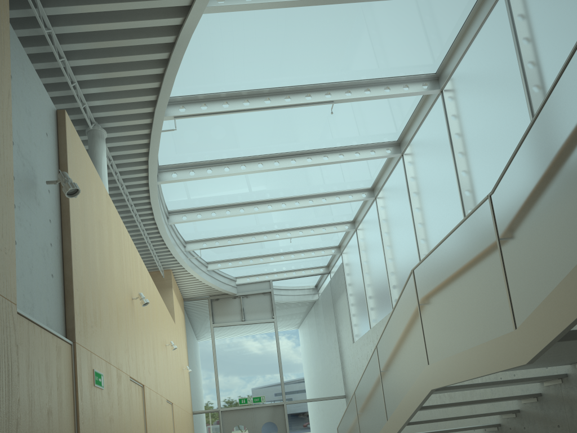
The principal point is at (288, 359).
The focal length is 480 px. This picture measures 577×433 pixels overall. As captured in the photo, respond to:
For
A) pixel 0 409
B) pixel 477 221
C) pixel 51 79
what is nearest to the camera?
pixel 0 409

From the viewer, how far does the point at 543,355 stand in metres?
3.77

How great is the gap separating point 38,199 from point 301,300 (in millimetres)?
12032

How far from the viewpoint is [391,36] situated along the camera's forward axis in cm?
621

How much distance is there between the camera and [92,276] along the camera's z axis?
452cm

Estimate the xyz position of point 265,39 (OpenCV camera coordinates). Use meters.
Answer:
(-0.29, -3.93, 5.86)

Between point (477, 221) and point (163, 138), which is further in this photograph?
point (163, 138)

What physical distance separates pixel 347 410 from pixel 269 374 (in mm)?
6709

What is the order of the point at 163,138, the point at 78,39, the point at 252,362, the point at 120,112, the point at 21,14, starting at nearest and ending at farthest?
1. the point at 21,14
2. the point at 78,39
3. the point at 120,112
4. the point at 163,138
5. the point at 252,362

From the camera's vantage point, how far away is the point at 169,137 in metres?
7.44

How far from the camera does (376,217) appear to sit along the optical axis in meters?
10.6

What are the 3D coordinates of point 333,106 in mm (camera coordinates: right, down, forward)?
(704, -3928, 7435)

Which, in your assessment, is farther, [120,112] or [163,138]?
[163,138]

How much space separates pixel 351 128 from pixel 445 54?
5.98 ft

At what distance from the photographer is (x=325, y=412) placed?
48.5 ft

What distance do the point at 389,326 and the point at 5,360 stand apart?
4242mm

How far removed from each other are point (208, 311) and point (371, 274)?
576 centimetres

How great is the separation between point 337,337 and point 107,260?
10.6 m

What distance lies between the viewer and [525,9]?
5.19 metres

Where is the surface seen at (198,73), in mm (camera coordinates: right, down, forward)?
(-1166, -3719, 6210)

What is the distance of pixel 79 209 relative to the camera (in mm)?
4294

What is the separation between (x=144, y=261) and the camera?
11.2 m
